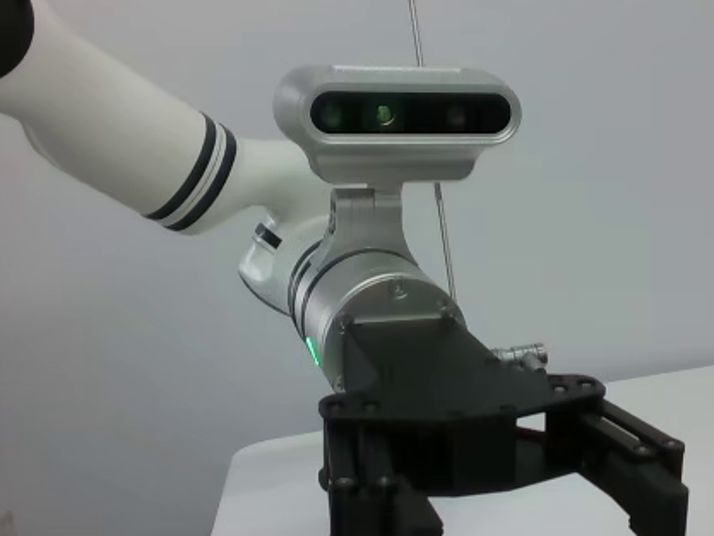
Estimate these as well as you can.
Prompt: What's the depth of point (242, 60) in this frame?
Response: 0.839 m

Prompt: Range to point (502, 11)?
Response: 0.830 m

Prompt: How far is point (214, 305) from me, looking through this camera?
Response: 0.872 m

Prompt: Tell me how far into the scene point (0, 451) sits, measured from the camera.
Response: 0.894 m

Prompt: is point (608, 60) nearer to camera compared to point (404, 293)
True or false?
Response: false

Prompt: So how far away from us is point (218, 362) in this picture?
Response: 0.880 m

